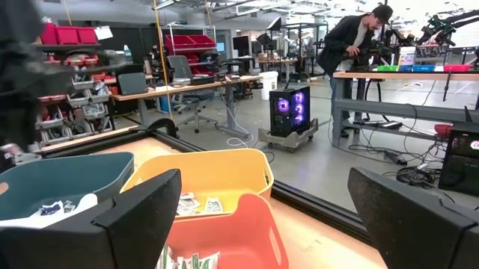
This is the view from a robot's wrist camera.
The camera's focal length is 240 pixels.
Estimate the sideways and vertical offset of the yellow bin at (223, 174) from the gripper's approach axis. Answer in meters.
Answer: 0.041 meters left and 0.167 meters down
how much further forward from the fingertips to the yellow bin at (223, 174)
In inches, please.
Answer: 11.6 inches
